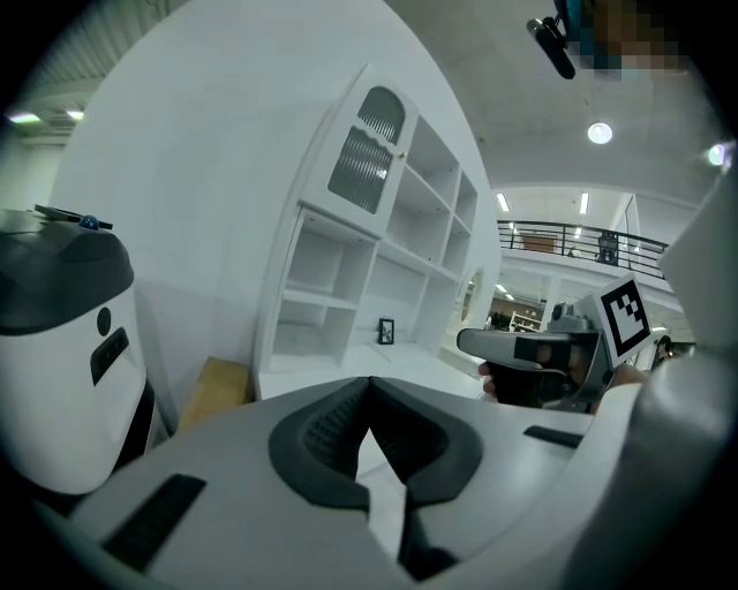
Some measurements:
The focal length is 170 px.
**What depth would a depth sensor at the camera report for the point at (251, 199)? Tell me briefly.**
Somewhere near 54.3 cm.

**Find the distance between the point at (479, 304) and the camera. Tell me briefly.**
Maybe 201.2 cm.

**If I'm looking through this camera, how far away is the point at (505, 216)? Tell me briefly.**
Estimated at 387.3 cm.

**Work out whether the point at (374, 234) or the point at (426, 345) is the more distant one. Tell me briefly.**
The point at (426, 345), by depth.

**Please determine how far apart the point at (426, 345) and the point at (374, 234) are. Tell me briefly.**
~92.1 cm

**Camera distance of the point at (322, 373)? Tell me briefly.**
About 57.5 cm from the camera.

**Calculate the distance from the point at (479, 304) to the point at (420, 345). Tell me briefly.**
Close to 134.3 cm.

**Depth estimate for the point at (420, 345), please. Tell me briefly.**
It's 120.7 cm away.

